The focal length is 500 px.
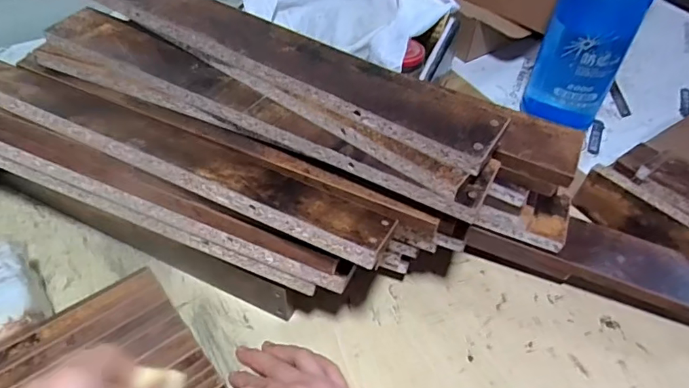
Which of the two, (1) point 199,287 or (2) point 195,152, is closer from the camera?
(2) point 195,152

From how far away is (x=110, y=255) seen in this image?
54.2cm

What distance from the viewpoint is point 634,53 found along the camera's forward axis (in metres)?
0.936

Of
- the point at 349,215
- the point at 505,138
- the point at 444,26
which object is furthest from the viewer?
the point at 444,26

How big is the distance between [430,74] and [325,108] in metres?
0.257

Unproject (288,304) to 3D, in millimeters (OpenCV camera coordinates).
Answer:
(-57, 110, 503)

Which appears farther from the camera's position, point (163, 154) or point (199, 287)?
point (199, 287)

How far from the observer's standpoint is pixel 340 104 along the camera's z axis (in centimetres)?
41.1

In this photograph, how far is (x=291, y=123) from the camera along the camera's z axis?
0.433 m

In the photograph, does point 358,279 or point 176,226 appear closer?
point 176,226

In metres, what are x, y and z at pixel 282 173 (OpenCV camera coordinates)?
(-0.056, -0.018, 0.450)

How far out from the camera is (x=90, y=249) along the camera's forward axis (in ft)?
1.789

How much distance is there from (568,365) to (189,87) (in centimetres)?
43.3

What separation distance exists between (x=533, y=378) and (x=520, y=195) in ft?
0.546

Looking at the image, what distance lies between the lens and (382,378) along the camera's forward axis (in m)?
0.456

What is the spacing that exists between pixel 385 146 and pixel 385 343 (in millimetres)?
200

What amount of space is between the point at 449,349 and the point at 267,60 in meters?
0.315

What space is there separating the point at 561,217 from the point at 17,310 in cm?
50.9

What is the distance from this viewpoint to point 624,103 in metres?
0.819

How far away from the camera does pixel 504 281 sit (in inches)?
21.13

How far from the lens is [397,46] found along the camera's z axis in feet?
2.070

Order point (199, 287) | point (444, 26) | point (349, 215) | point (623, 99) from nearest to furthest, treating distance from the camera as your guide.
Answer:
point (349, 215), point (199, 287), point (444, 26), point (623, 99)

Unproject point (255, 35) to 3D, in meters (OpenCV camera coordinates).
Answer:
(-0.084, -0.149, 0.467)
